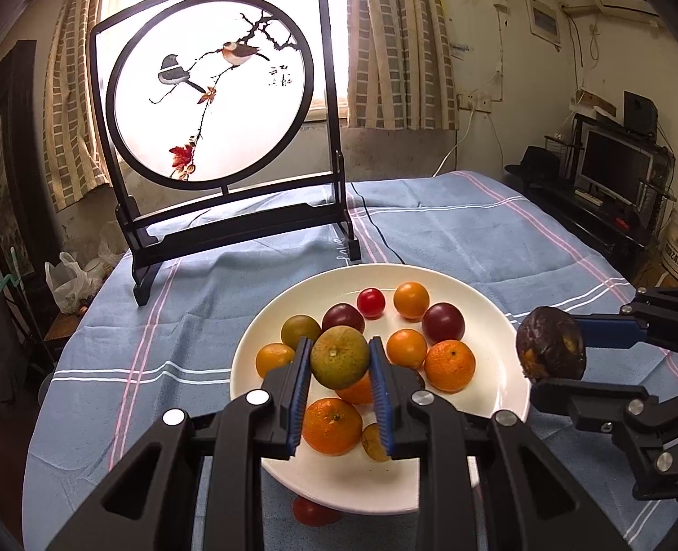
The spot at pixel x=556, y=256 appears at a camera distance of 354 millimeters.
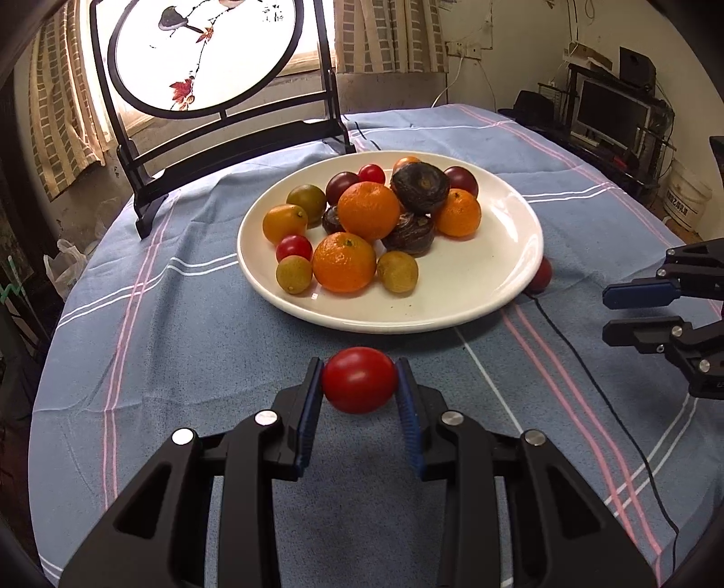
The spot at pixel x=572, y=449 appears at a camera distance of 105 millimeters.
